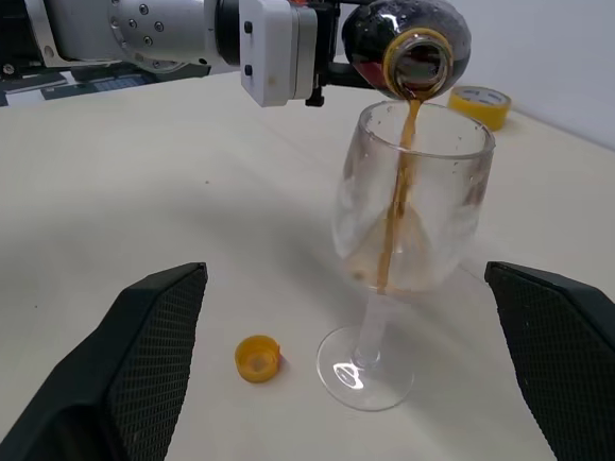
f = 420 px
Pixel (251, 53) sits 22.1 cm from the camera.
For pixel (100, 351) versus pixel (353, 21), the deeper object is pixel (353, 21).
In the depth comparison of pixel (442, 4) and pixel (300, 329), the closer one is pixel (442, 4).
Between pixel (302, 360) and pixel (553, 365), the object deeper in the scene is pixel (302, 360).
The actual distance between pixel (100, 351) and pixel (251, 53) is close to 19.4 cm.
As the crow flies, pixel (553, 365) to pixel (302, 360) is 24.2 cm.
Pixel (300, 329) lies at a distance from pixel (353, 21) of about 21.7 cm.
